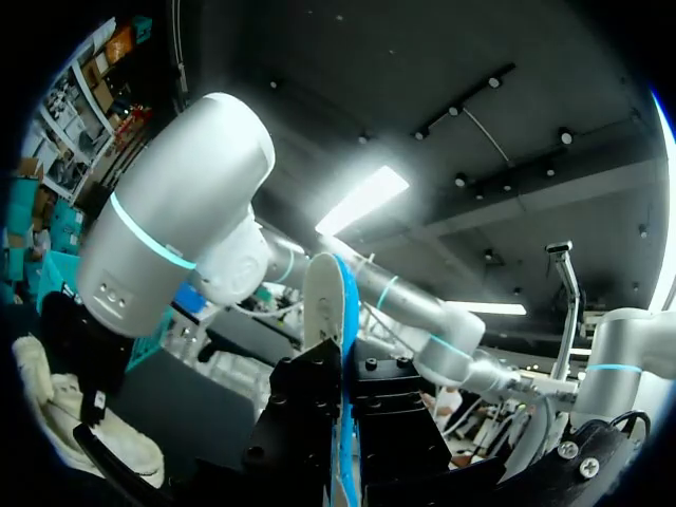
What is the distance between the camera and the surface at 312,193?
A: 5.7 m
B: 3.3 m
C: 9.6 m
D: 2.0 m
-> B
Estimate how far from the lens the surface at 522,359 is.
A: 1.1 m
B: 3.8 m
C: 2.0 m
-> B
depth from camera for the surface at 446,200
A: 1.4 m
B: 2.2 m
-> B
camera to the surface at 489,118 distance pls
A: 2.8 m
B: 1.2 m
C: 1.8 m
D: 4.4 m
-> B
Compute the norm of the vector from the surface at 312,193 to the surface at 489,118.
A: 2.7 m
B: 0.6 m
C: 1.0 m
D: 1.7 m
-> A
Tell me the distance from the viewpoint to the surface at 167,193. A rough figure will do.
-> 0.1 m
Depth order question: does the surface at 499,98 come after the surface at 462,185 going away from the camera?
A: No
B: Yes
-> A
